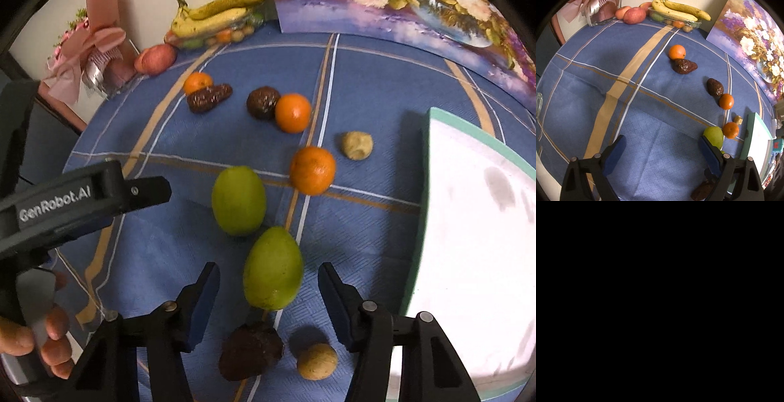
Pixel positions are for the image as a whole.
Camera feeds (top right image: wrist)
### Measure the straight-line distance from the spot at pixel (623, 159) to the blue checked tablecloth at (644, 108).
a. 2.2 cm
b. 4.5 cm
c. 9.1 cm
c

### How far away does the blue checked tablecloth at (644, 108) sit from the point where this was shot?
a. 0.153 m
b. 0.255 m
a

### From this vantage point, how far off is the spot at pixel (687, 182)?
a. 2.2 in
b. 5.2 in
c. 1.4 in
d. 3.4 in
b

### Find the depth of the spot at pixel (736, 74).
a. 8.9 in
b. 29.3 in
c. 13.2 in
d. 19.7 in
a

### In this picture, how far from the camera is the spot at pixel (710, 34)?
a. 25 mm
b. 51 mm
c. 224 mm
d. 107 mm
c

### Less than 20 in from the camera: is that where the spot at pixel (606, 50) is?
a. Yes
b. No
a

